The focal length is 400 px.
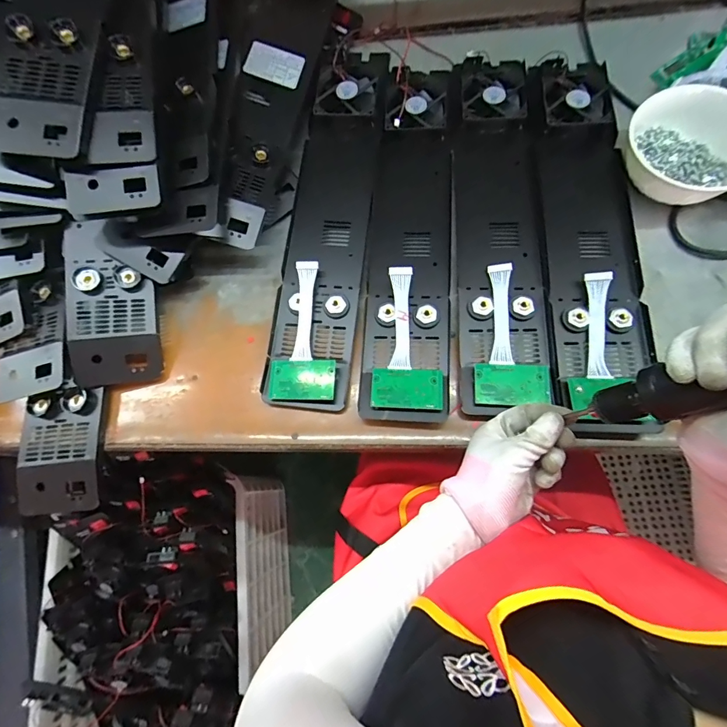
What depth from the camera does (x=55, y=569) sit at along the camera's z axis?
86.6 cm

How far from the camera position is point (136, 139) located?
0.422 meters

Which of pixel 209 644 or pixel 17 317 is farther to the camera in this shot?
pixel 209 644

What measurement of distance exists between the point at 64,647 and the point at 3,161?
91.4 centimetres

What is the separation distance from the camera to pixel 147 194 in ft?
1.384

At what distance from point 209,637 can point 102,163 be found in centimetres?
80.3

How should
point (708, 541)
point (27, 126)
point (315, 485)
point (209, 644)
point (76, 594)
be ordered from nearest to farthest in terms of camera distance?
point (708, 541) < point (27, 126) < point (209, 644) < point (76, 594) < point (315, 485)

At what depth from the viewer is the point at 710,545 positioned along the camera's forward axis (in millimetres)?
308

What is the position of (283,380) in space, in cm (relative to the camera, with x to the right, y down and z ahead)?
(-8.9, 1.9, 44.3)

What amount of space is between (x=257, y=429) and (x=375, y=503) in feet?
0.652

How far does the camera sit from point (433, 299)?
463 millimetres

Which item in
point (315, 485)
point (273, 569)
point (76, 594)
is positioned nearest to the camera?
point (76, 594)

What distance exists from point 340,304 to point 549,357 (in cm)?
23.9

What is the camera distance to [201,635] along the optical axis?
747 millimetres

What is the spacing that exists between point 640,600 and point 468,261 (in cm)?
35.4

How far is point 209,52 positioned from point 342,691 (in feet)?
2.266

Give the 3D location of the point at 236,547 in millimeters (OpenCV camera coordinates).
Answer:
(-267, 386, 835)

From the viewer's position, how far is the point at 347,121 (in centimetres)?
52.3

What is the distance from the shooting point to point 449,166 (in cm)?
52.1

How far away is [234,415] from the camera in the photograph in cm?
46.3

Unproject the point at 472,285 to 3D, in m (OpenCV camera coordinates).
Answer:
(0.127, -0.091, 0.463)

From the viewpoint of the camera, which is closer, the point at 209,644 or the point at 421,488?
the point at 421,488

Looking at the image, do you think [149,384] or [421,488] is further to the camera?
[421,488]
